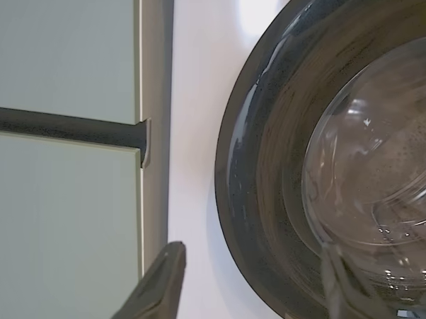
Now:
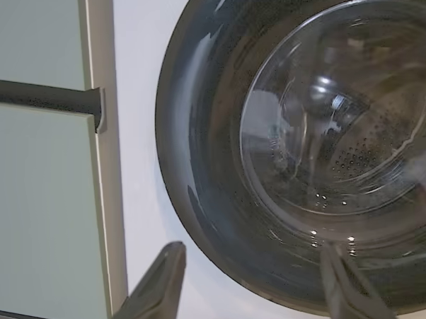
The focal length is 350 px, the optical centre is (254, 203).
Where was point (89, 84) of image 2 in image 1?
[138, 117]
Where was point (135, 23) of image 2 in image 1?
[196, 54]
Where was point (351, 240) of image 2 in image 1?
[408, 275]
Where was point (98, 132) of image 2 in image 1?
[143, 167]
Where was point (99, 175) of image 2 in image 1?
[142, 213]
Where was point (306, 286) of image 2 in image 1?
out of view
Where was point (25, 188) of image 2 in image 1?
[58, 227]
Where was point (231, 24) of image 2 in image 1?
[306, 57]
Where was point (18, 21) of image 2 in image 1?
[63, 50]
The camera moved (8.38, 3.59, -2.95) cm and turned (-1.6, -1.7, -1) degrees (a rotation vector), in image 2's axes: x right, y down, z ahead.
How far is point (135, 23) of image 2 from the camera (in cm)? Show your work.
Match in image 1: (196, 54)
Lens distortion: small
Corrected for the turn = (196, 54) rotated by (1.6, 1.7, 1) degrees = (209, 42)
Parallax in x = 209 - 135 = 74 px
Pixels from centre = 209 - 254 = -45 px
Depth = (focal length · move right - pixels from centre · move ahead) / parallax = (350 · 8.38 - (-45) · (-2.95)) / 74 = (2933 - 132.75) / 74 = 2800.25 / 74 = 37.8 cm
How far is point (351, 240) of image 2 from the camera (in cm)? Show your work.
Match in image 1: (408, 275)
Lens distortion: small
Corrected for the turn = (408, 275) rotated by (1.6, 1.7, 1) degrees = (418, 269)
Parallax in x = 418 - 351 = 67 px
Pixels from centre = 418 - 254 = 164 px
Depth = (focal length · move right - pixels from centre · move ahead) / parallax = (350 · 8.38 - 164 · (-2.95)) / 67 = (2933 - (-483.8)) / 67 = 3416.8 / 67 = 51.0 cm
